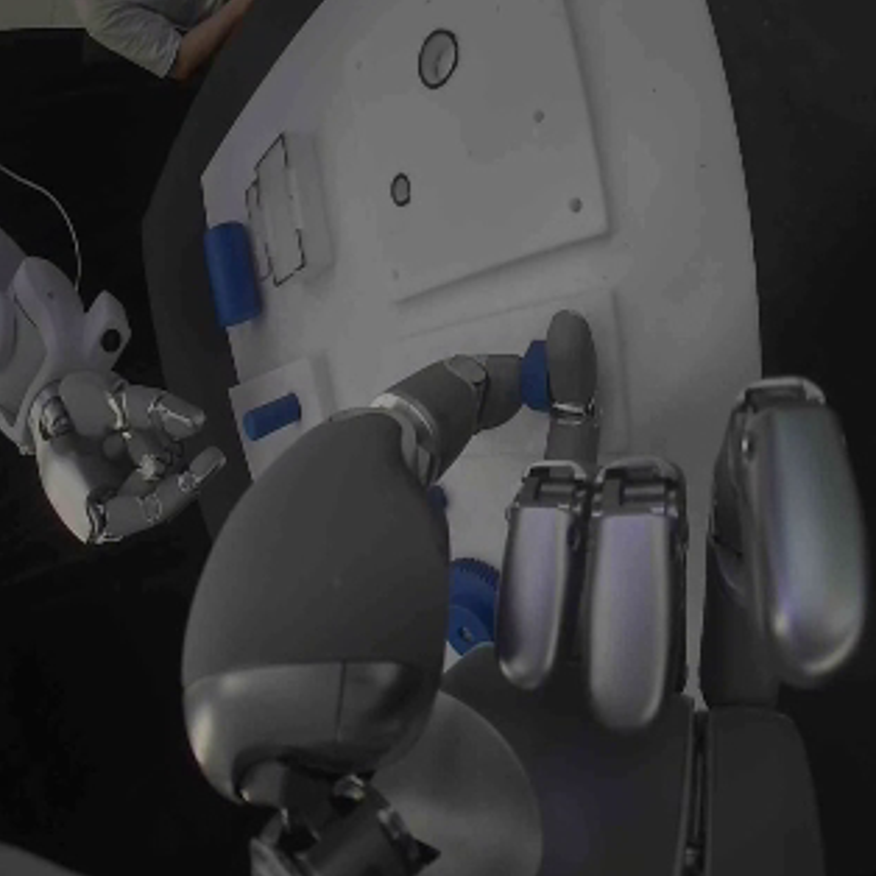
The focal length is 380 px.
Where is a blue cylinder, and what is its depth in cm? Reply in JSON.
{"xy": [230, 260], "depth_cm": 22.5}
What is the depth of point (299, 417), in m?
0.237
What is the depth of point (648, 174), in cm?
11.8
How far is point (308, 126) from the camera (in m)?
0.188
